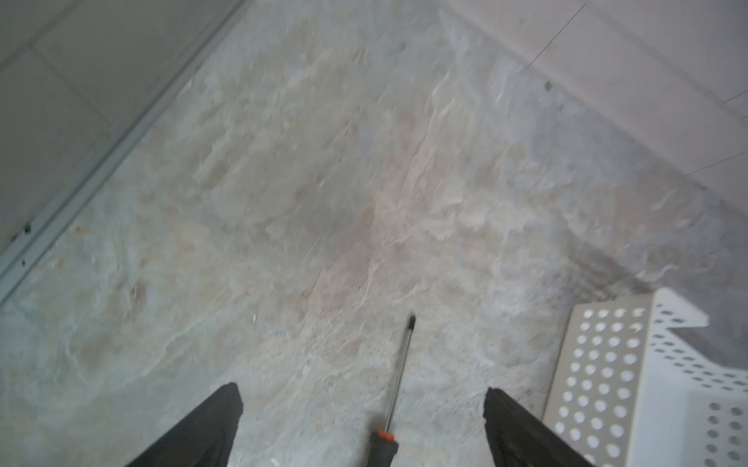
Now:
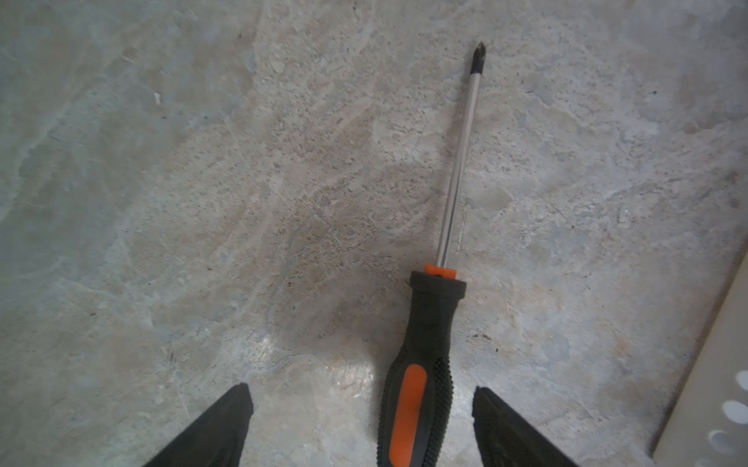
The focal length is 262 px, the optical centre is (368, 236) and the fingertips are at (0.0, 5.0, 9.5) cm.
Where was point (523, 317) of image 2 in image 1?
[429, 464]
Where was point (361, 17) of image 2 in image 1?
[361, 292]
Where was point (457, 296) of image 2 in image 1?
[393, 452]
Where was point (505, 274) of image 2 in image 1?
[420, 437]
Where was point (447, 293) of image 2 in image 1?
[388, 449]
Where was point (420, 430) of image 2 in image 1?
out of view
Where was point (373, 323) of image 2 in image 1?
[345, 462]
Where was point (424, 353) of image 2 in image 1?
out of view
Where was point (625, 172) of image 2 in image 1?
[480, 384]
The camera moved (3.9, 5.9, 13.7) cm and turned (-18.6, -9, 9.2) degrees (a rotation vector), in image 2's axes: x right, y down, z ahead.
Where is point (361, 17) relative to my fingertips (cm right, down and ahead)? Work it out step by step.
In image 1: (361, 292)
Lens distortion: small, but non-square pixels can throw off triangulation
Depth ≈ 12.0 cm
Right of the camera ≈ -0.3 cm
Down from the camera ≈ -9.4 cm
Offset = (right, down, depth) - fingertips = (-0.3, -9.4, 12.0) - (0.0, 5.0, 9.5) = (-0.3, -14.4, 2.5) cm
Would the fingertips close on that exact spot? no
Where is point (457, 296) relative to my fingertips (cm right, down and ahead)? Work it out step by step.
In image 1: (393, 452)
Lens distortion: small, but non-square pixels can throw off triangulation
Depth ≈ 11.3 cm
Right of the camera ≈ 3.8 cm
Down from the camera ≈ 2.4 cm
Offset = (right, down, depth) - fingertips = (3.8, 2.4, 11.3) - (0.0, 5.0, 9.5) = (3.8, -2.6, 1.8) cm
Would the fingertips close on that exact spot? no
